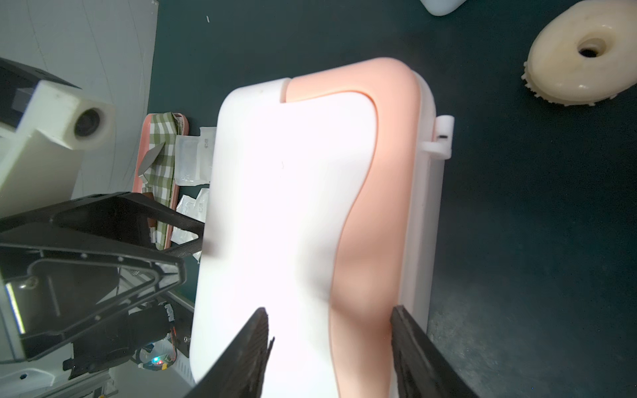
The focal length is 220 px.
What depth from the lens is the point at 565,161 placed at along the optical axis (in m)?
0.183

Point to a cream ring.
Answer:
[582, 52]

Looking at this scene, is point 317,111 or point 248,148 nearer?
point 317,111

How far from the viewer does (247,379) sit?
0.077 m

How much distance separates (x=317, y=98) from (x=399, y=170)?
62 millimetres

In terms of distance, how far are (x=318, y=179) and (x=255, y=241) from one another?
5.9 centimetres

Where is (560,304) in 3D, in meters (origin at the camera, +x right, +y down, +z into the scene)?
(0.188, 0.082, 0.178)

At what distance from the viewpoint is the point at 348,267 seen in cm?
10.3

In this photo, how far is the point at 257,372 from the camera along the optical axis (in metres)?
0.085

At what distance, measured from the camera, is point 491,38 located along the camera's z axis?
217 mm

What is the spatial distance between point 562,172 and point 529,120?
0.049 m

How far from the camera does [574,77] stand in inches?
6.49

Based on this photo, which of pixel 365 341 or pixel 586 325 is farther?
pixel 586 325

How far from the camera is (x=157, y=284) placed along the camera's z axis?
14.7cm

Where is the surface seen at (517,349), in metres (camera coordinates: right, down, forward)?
(0.164, 0.122, 0.189)

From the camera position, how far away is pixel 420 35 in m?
0.253

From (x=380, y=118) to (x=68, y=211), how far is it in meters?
0.193

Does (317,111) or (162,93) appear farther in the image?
(162,93)
